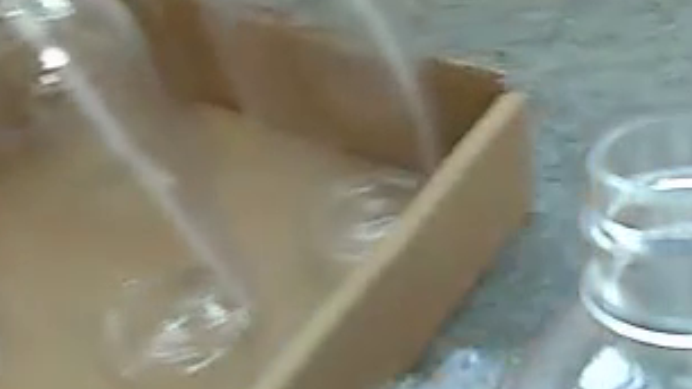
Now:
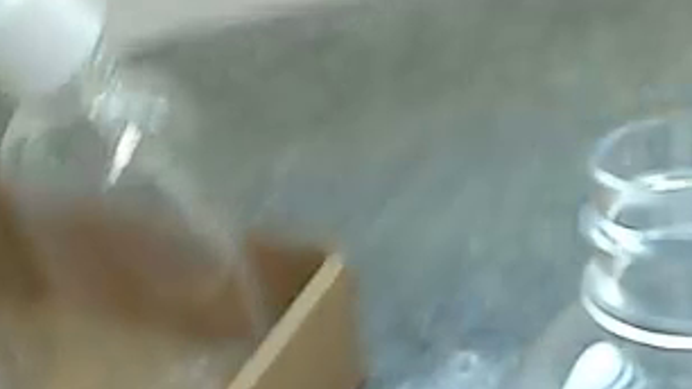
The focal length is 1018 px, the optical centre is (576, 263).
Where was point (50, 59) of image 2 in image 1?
out of view
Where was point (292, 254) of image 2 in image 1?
[463, 85]
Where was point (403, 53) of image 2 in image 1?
out of view
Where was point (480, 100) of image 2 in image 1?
out of view
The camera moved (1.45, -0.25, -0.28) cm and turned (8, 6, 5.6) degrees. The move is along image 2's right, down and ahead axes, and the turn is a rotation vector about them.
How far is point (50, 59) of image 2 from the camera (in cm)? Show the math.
Match in image 1: out of view, so can't triangulate
Depth: about 19.8 cm
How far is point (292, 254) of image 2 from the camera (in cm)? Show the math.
Match in image 1: (463, 85)
Lens distortion: small
Without the rotation = (463, 85) rotated by (-8, -6, -5.6) degrees = (346, 244)
Disparity in x = 346 - 292 = 54 px
Pixels from centre = 346 - 576 = -230 px
Depth = (focal length * move right - pixels from centre * move ahead) / disparity = (1018 * 1.45 - (-230) * (-0.28)) / 54 = (1476.1 - 64.4) / 54 = 1411.7 / 54 = 26.1 cm
